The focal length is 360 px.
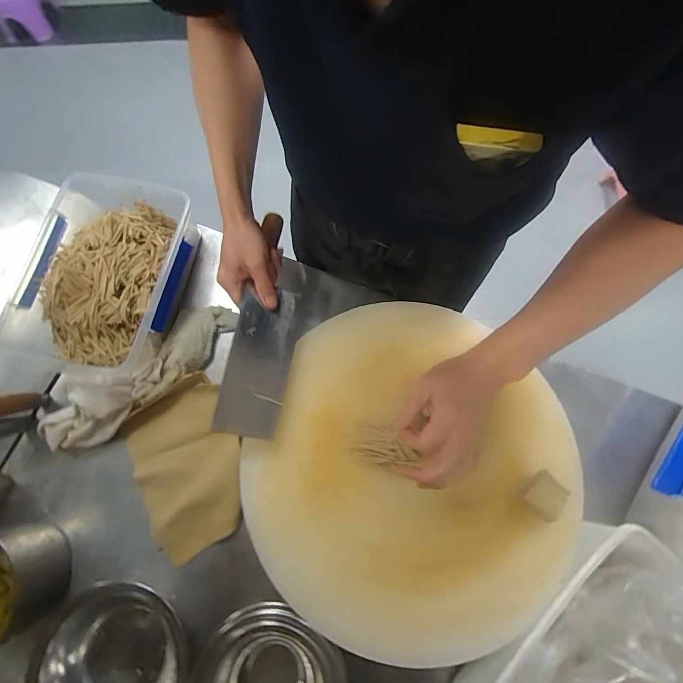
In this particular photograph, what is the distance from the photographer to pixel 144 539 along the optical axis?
1.825 feet

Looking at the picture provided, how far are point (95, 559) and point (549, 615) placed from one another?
1.929 ft

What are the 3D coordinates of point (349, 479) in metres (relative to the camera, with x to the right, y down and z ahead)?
(0.009, 0.183, 0.487)

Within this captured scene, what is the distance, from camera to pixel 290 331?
50.2 cm

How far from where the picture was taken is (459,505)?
0.474 meters

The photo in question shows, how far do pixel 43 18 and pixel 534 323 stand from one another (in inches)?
102.92

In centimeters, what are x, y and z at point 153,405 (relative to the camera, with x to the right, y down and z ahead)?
(-28.9, 9.7, 54.8)

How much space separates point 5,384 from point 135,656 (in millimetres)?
445

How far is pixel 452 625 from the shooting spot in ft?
1.391

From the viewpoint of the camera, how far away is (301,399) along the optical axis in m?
0.496

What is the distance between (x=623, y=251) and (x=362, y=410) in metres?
0.339

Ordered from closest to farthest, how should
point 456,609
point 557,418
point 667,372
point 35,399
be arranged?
point 456,609, point 557,418, point 35,399, point 667,372

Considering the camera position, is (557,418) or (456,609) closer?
(456,609)

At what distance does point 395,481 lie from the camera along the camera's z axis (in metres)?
0.493

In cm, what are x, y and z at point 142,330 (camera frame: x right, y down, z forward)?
(-28.6, -1.6, 50.7)

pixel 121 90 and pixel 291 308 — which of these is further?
pixel 121 90

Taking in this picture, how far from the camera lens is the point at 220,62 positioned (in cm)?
40.9

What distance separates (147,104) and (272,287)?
194.5 centimetres

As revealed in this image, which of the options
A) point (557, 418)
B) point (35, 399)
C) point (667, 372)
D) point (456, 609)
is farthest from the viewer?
point (667, 372)

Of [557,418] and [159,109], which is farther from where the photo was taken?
[159,109]

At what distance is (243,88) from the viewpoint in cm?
43.0

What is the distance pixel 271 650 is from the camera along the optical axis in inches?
18.58

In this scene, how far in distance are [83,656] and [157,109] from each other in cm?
218.2
